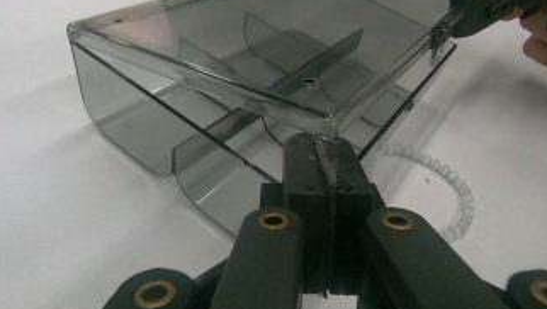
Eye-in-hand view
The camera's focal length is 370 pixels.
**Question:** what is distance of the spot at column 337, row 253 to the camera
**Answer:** 83 mm.

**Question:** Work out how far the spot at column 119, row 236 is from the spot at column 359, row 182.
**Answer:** 102 mm.

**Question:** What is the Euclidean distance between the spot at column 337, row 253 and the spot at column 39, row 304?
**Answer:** 102 mm.

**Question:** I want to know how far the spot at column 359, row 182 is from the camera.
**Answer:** 85 mm.

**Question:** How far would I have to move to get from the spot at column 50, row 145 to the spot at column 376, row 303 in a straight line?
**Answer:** 158 mm.

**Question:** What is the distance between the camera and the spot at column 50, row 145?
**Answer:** 168 mm.

